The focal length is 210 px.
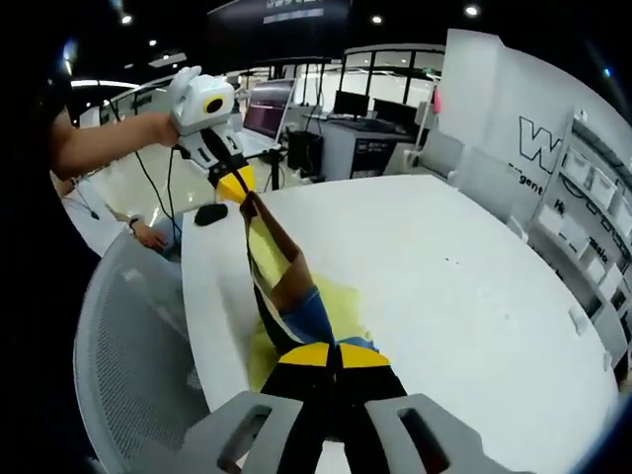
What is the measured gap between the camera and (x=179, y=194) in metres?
2.128

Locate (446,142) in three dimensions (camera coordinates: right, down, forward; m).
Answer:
(1.376, -1.206, 1.908)

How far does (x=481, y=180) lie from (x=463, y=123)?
1.240 meters

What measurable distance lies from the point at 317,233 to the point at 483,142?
7.890 ft

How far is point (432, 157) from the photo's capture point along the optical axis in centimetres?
212.1

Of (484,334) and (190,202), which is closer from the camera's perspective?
(484,334)

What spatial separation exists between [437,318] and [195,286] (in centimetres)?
47.9

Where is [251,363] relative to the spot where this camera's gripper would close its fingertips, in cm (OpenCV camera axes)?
(-12.2, 11.5, 12.9)

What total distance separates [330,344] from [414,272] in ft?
1.264

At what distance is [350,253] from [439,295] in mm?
223

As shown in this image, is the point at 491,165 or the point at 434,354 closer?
the point at 434,354

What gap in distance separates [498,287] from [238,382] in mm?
631

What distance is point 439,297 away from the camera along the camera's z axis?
391 millimetres

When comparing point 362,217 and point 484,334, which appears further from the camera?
point 362,217

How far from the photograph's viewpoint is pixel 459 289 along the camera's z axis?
0.412 meters

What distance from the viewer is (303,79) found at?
473.5cm

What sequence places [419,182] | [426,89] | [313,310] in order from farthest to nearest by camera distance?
[426,89] > [419,182] > [313,310]

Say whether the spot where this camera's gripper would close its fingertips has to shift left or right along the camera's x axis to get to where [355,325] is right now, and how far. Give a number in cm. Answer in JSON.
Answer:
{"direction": "right", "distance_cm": 3.6}

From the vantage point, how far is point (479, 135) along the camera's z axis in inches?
64.79

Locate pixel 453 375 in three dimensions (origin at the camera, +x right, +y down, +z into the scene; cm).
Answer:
(21.6, 22.0, 25.9)

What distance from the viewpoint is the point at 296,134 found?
96.30 inches

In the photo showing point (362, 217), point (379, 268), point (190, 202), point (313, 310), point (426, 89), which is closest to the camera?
point (313, 310)

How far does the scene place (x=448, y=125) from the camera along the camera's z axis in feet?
6.175

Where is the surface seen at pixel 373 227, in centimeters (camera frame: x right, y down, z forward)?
(12.5, -5.3, 55.6)

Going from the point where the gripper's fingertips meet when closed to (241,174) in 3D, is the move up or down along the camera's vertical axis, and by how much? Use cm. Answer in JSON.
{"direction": "up", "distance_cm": 14.6}

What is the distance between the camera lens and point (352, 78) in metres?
3.658

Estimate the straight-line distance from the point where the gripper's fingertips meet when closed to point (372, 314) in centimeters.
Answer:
24.3
